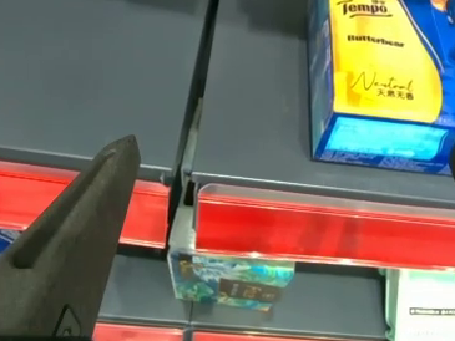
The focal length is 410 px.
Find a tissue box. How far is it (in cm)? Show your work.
Pixel: (231, 281)
Endpoints: (171, 274), (284, 286)
Apparent span = √((284 − 171)² + (286 − 274)²) = 114 px
Actual span ≈ 14.2 cm
Depth = focal length × actual span ÷ apparent span = 410 × 14.2 ÷ 114 = 51.1 cm
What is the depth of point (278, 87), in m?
0.267
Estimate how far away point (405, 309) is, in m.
0.578
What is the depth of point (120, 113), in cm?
23.6
